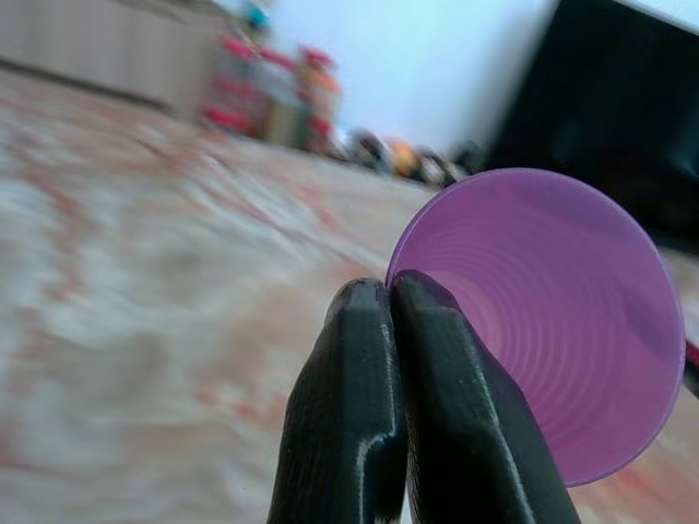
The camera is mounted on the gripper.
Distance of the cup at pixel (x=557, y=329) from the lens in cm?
About 13.3 cm
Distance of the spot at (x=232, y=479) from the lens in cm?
About 21.4 cm
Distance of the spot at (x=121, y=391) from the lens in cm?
About 24.1 cm
